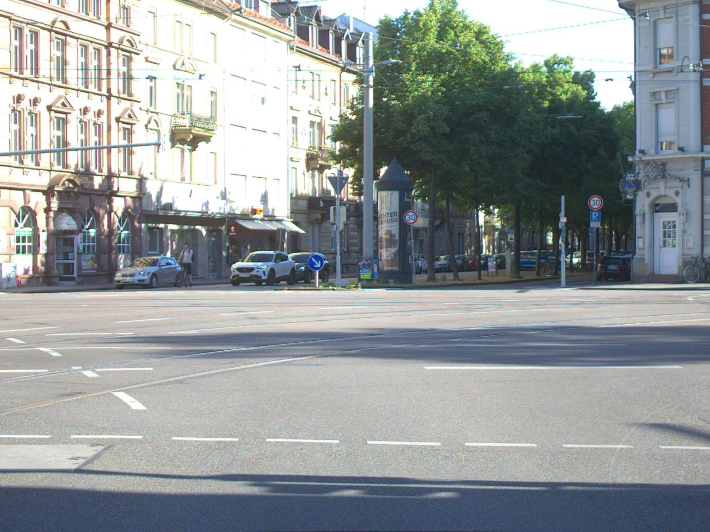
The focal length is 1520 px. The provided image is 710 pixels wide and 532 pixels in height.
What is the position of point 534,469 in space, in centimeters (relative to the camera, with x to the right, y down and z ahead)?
(117, 132, 992)

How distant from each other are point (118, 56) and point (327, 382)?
2361 inches

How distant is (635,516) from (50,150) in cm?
5183

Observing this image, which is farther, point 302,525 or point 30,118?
point 30,118

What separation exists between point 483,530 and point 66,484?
2.50 metres

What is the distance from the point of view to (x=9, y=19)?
63185mm

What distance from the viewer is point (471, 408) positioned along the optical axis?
43.1ft

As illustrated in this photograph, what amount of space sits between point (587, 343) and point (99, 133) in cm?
5372

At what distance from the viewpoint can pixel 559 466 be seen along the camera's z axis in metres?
10.1

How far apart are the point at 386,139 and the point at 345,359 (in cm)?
5135

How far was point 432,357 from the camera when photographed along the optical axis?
18.5 m

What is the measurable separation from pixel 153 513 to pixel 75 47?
63478mm

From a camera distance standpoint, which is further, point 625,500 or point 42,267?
point 42,267

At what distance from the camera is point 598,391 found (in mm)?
14789

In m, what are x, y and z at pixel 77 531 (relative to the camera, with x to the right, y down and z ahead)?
(-1.39, 1.33, 7.66)

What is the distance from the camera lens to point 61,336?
22.2 metres

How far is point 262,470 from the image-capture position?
956 cm

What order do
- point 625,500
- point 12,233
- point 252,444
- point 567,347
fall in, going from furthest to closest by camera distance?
point 12,233 → point 567,347 → point 252,444 → point 625,500

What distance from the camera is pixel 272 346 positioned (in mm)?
19819

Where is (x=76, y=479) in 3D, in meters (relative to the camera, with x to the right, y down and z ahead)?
(-1.65, 1.26, 9.03)

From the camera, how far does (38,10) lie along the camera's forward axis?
65.9m

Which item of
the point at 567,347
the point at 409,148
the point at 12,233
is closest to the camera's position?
the point at 567,347

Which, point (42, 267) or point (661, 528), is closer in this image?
point (661, 528)
